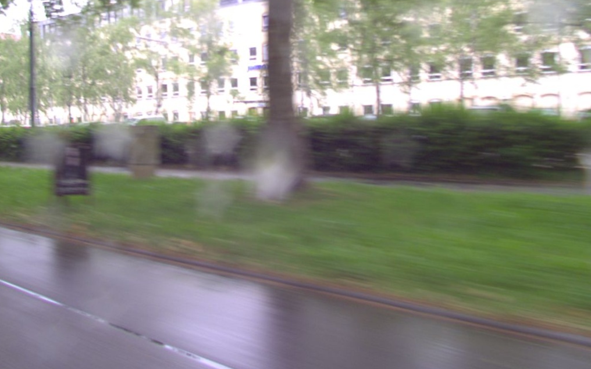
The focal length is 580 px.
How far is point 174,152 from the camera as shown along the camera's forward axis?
18.8 m

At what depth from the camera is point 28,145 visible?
23.5 meters

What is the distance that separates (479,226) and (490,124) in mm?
5894

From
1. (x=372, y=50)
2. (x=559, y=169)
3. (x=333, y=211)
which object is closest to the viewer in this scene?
(x=333, y=211)

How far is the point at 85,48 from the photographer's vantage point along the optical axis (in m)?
43.8

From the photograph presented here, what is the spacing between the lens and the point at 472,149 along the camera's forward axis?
13.4 metres

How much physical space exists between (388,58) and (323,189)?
23.6 m

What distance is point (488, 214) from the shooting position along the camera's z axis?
8.66 metres

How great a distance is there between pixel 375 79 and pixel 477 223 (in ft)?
78.4

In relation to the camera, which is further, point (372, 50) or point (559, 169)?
point (372, 50)

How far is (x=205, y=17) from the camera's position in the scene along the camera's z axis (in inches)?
1470

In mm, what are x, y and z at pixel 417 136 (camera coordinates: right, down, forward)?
(2838, -1136, 14141)

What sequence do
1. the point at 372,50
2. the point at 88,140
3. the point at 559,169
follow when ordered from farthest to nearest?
the point at 372,50
the point at 88,140
the point at 559,169

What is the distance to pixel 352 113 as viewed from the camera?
623 inches

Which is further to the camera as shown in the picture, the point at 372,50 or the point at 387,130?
the point at 372,50

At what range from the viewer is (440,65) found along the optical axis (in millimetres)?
42836

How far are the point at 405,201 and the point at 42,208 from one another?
6.62 meters

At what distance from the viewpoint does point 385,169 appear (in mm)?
14775

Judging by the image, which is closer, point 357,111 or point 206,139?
point 357,111

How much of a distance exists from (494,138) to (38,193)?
10.3m

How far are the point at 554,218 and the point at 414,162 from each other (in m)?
6.00

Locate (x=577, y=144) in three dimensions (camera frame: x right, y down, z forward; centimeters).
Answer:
(562, -82, 1254)

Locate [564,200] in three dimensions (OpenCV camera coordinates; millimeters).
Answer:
(4057, 195, 9568)
